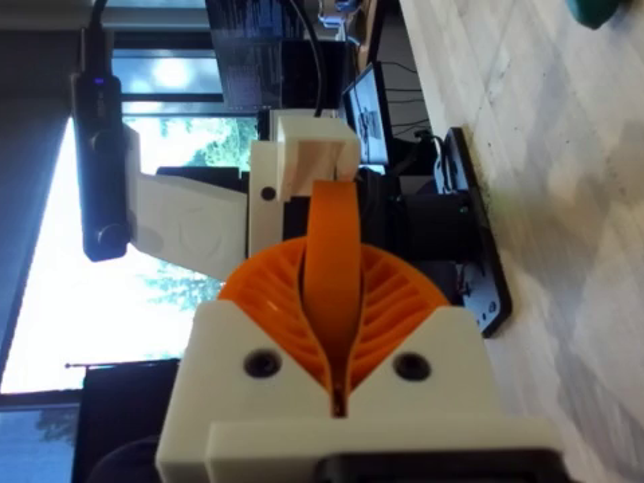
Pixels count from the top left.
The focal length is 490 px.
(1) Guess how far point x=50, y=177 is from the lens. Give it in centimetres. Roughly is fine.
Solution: Roughly 249 centimetres
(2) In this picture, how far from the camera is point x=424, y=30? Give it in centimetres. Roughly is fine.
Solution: Roughly 59 centimetres
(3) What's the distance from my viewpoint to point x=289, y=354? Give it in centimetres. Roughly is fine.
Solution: Roughly 15 centimetres
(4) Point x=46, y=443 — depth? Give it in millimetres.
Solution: Roughly 1966 millimetres
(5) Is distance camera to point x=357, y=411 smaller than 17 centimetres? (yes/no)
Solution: Yes
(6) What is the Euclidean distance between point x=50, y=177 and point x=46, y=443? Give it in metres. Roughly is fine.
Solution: Roughly 1.28 metres
